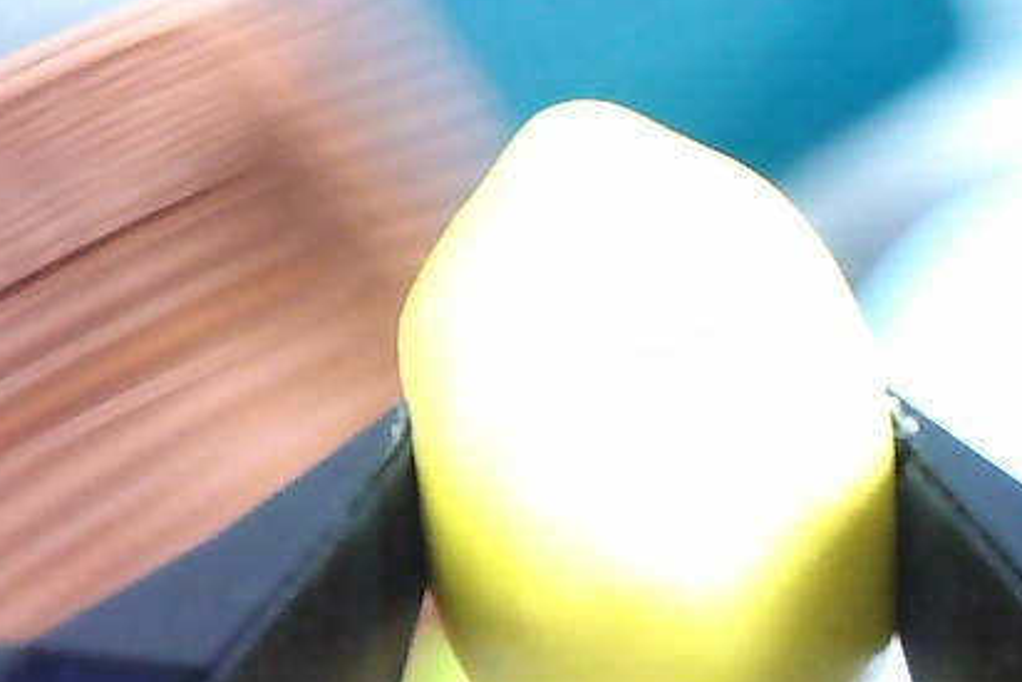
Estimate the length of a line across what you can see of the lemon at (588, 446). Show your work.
Real span ≈ 4.8 cm
Edge pixels: (413, 446), (894, 446)
Span in the image = 894 − 413 = 481 px
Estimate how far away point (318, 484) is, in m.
0.106
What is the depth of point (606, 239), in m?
0.110
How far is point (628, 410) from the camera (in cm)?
10.1
